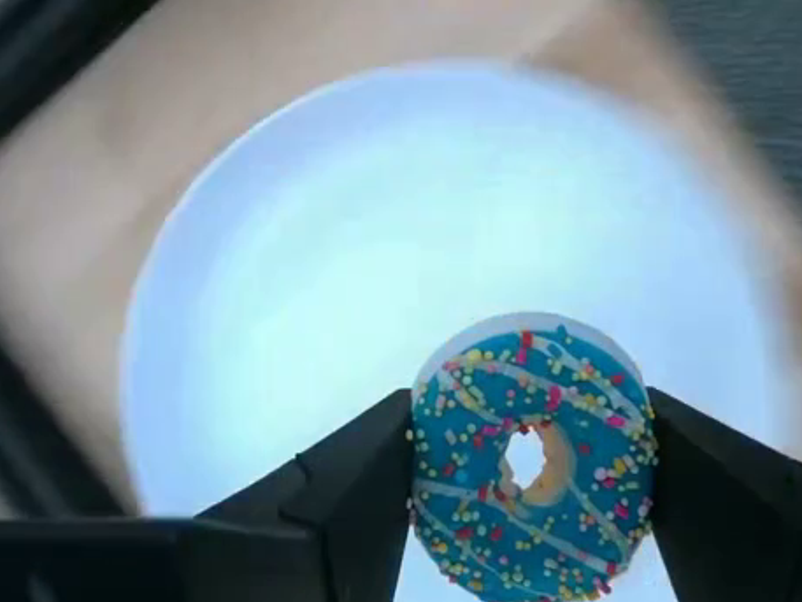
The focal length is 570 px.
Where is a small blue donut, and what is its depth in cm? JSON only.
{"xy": [530, 374], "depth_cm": 8.8}
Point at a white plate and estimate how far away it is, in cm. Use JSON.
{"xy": [457, 192], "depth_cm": 16.0}
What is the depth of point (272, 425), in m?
0.168
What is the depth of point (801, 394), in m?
0.171
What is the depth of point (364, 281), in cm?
16.3
